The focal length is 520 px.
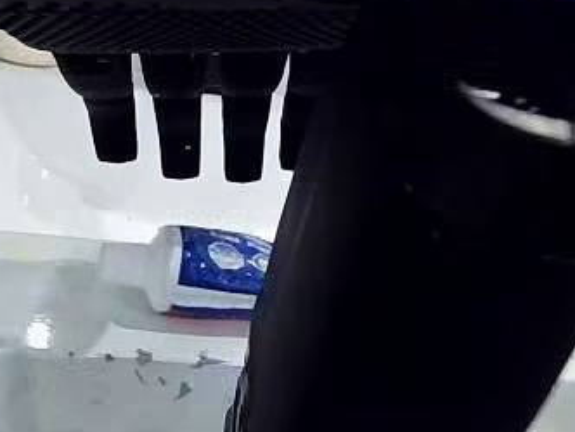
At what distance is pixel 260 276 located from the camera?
0.20 m

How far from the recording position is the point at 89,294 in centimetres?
19.3

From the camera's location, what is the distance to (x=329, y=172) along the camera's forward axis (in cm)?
5.0

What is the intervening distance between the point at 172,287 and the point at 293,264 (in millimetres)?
140

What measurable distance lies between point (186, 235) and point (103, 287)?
3.8 cm

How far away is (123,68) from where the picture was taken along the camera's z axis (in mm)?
101

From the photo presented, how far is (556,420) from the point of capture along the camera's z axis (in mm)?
235

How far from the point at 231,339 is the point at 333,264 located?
0.15m

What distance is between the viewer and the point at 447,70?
46 millimetres

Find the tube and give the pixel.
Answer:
(206, 269)

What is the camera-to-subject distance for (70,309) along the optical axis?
0.18 m

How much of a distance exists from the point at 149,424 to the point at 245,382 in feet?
0.44

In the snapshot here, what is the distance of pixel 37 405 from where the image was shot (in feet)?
0.56

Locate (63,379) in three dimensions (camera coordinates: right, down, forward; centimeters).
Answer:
(-7.5, 5.4, 16.9)

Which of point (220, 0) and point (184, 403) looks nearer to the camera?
point (220, 0)

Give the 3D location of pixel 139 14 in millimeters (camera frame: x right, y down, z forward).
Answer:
(-18, -25, 62)
